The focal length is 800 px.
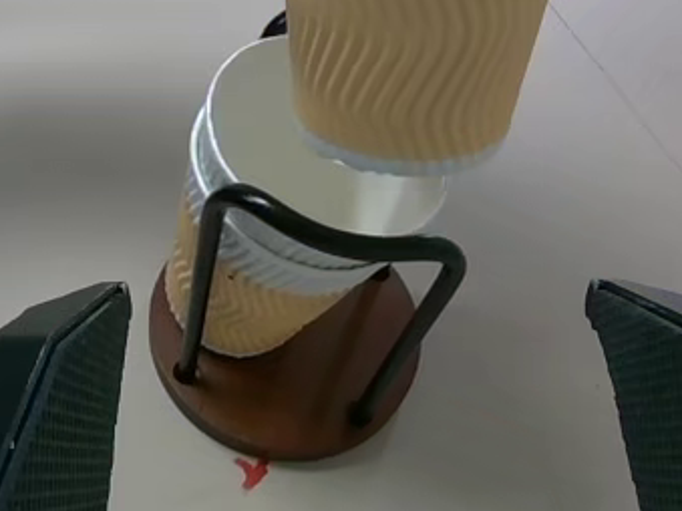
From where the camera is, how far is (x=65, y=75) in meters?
0.35

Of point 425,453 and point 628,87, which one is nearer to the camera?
point 425,453

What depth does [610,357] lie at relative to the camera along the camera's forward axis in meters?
0.10

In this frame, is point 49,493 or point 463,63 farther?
point 463,63

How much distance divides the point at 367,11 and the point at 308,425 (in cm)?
16.9

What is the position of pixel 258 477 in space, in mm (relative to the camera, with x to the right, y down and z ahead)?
(-29, 78, 279)

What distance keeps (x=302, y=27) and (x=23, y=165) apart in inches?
7.72

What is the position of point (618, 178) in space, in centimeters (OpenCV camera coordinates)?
(13.8, -3.9, 40.8)

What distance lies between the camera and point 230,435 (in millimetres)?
277

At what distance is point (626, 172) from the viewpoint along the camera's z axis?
16.22 inches

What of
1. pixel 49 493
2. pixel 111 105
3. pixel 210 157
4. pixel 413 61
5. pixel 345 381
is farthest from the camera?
pixel 111 105

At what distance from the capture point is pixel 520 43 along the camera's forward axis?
0.562ft

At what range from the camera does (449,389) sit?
31.5cm

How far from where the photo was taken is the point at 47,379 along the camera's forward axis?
0.237 ft

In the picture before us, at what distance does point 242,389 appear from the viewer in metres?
0.29

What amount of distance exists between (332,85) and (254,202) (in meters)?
0.04

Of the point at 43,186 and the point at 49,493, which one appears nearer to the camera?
the point at 49,493

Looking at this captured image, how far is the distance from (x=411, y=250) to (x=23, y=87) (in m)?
0.23

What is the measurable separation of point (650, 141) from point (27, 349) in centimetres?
40.9

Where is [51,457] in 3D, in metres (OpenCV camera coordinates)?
(-0.026, 0.018, 0.070)

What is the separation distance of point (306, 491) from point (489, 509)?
0.07m

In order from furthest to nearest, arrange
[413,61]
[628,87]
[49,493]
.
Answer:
1. [628,87]
2. [413,61]
3. [49,493]

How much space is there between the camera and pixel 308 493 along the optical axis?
0.28 m
